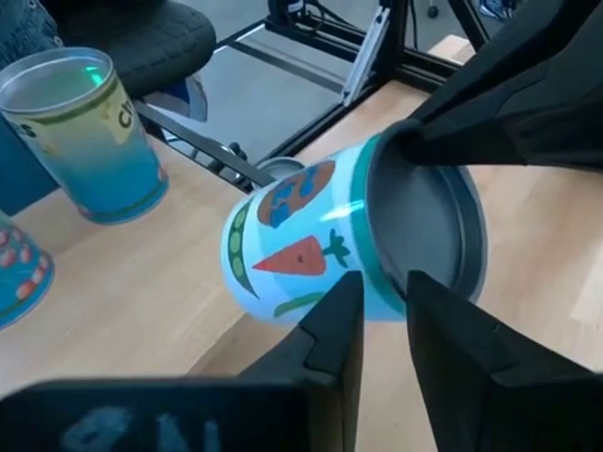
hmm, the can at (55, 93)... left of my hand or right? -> That's left.
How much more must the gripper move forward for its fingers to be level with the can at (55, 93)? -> 15.6 centimeters from the fingertips.
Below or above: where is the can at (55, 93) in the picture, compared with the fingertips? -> In the picture, the can at (55, 93) is above the fingertips.
